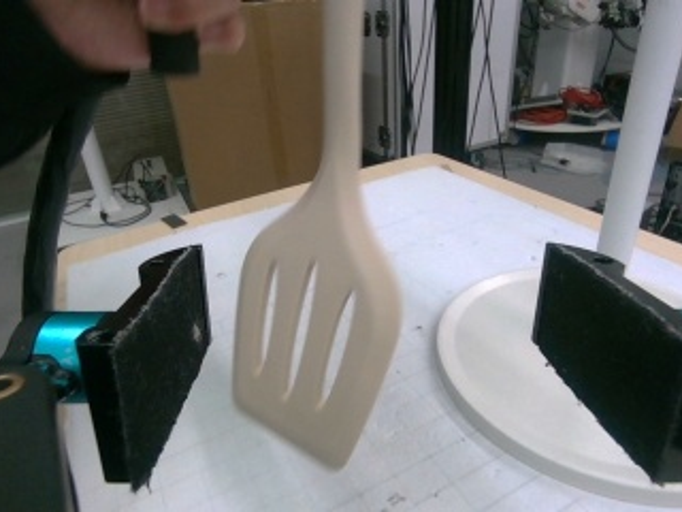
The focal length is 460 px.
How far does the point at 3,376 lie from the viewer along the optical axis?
5.9cm

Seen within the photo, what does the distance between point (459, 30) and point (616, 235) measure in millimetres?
1331

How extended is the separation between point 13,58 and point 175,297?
210 mm

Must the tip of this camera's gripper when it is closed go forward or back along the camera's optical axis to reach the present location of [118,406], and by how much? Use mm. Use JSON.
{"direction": "back", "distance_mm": 49}

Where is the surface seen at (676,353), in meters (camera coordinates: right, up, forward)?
(0.048, -0.014, 0.068)

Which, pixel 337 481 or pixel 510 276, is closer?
pixel 337 481

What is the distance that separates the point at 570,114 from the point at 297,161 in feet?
5.69

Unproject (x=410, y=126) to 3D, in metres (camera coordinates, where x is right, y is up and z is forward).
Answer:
(0.224, 0.420, 1.517)

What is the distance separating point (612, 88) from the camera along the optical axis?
9.469 ft

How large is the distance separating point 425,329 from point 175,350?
301 millimetres

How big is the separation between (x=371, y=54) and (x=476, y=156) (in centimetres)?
80.7

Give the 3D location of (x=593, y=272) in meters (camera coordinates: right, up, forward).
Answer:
(0.046, -0.003, 0.087)

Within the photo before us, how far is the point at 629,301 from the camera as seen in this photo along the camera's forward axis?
0.08 m

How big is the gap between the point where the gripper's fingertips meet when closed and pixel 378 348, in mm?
35

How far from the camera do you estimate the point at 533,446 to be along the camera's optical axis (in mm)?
256

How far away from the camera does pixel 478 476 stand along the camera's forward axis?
254 mm

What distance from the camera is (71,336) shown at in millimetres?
71

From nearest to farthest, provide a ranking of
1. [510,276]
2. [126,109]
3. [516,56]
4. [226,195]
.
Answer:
1. [510,276]
2. [226,195]
3. [126,109]
4. [516,56]

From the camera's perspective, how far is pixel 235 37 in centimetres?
23.5

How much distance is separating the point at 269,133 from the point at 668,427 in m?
2.05

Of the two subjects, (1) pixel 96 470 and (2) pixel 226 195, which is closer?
(1) pixel 96 470

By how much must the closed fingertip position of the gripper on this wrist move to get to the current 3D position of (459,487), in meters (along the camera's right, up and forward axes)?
(0.059, -0.118, 0.137)

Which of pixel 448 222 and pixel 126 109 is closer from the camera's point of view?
pixel 448 222

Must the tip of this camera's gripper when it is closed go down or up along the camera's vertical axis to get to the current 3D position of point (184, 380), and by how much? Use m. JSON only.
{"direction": "down", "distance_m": 0.017}

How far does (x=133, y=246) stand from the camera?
538mm

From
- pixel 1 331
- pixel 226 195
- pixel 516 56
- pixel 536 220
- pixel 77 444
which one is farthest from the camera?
pixel 516 56

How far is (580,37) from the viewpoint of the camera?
2791mm
